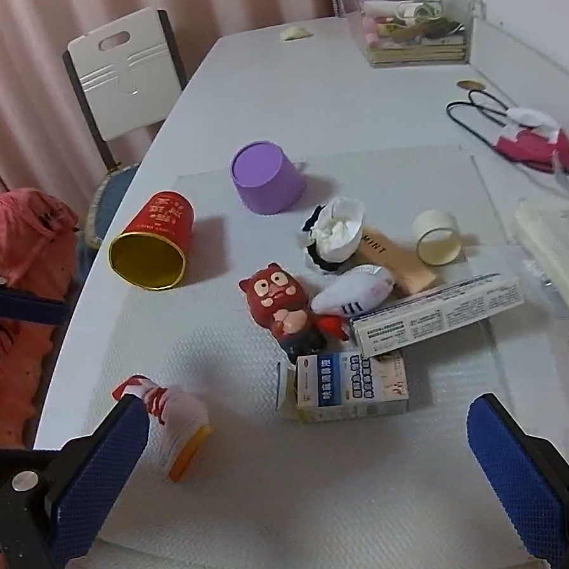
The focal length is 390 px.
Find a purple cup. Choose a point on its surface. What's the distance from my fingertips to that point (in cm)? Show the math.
Where the fingertips would meet: at (305, 397), depth ≈ 12.9 cm
Purple cup: at (266, 176), depth ≈ 34.8 cm
Forward = object depth − fingertip depth = 34.8 − 12.9 = 21.9 cm
Right of the fingertips ≈ -3.4 cm
Down from the fingertips ≈ -14.0 cm
Straight-line distance = √(forward² + right² + down²) = √(21.9² + (-3.4)² + (-14.0)²) = 26.2 cm
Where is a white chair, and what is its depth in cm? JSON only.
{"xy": [123, 68], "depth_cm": 98.7}
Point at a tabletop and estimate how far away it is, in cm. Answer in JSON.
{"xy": [304, 49], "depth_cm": 77.0}
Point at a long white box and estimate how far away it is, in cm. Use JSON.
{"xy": [437, 312], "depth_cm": 22.7}
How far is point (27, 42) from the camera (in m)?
0.983
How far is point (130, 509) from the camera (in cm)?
22.0
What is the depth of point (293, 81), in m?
0.635
